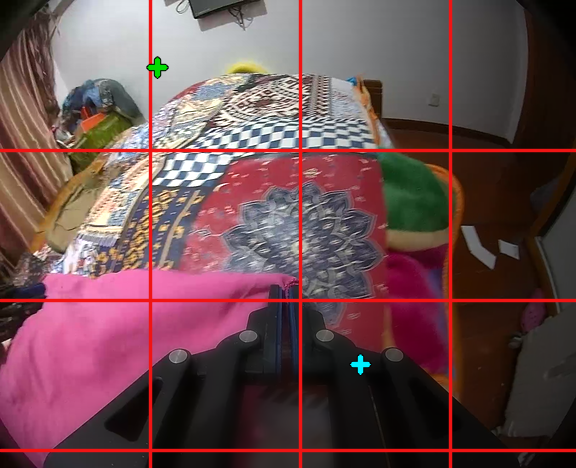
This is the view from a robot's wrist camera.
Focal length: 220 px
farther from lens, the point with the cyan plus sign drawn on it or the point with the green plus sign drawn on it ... point with the green plus sign drawn on it
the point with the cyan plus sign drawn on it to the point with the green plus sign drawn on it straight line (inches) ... 70.0
